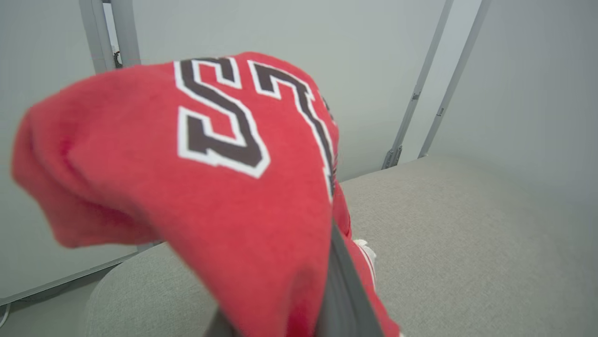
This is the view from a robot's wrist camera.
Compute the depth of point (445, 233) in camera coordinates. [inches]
16.6 inches

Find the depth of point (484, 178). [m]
0.657 metres

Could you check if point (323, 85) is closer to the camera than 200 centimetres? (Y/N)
Y

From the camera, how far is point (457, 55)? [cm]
87.9 centimetres

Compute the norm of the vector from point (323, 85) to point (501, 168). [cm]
74.2 centimetres

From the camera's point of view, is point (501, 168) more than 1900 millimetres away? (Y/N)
N

